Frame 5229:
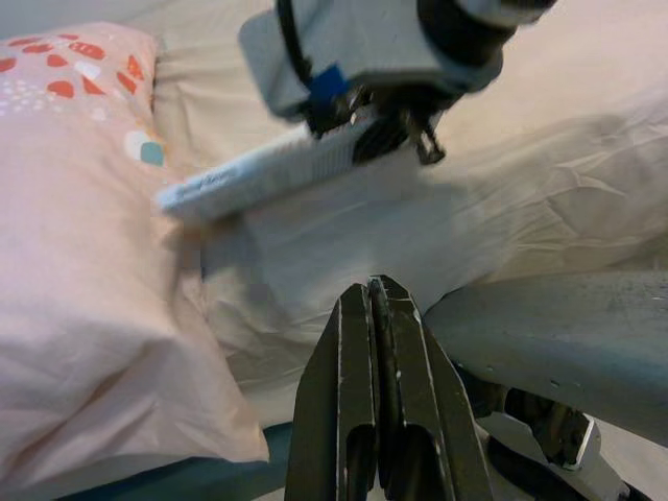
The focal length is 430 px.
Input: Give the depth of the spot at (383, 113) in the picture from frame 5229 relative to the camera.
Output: 24.9 centimetres
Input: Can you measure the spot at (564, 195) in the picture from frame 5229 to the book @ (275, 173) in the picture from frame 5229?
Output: 22.0 centimetres
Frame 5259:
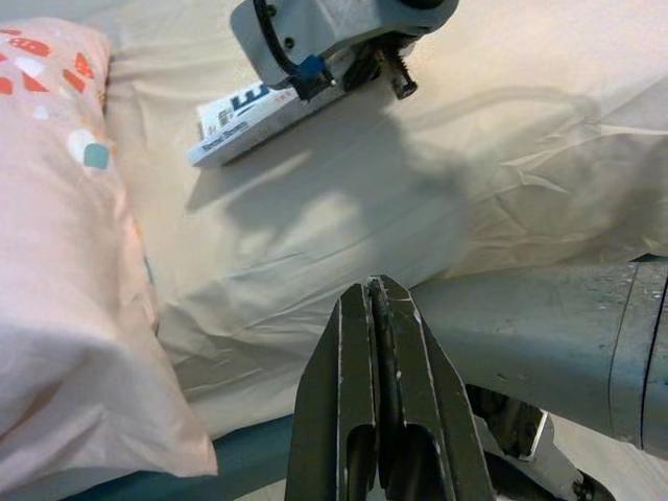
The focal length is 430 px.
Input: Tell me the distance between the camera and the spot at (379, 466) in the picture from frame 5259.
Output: 7.4 centimetres
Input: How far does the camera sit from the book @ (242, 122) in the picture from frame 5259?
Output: 32.5 centimetres
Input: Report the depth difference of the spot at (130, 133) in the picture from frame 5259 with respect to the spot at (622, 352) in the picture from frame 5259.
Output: 26.0 centimetres
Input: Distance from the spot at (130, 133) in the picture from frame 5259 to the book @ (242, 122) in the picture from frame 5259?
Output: 21.4 centimetres
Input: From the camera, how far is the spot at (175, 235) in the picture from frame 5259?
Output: 33.7 centimetres
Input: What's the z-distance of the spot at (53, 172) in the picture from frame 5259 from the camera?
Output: 32.7 centimetres
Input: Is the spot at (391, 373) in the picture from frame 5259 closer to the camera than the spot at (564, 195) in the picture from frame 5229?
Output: yes
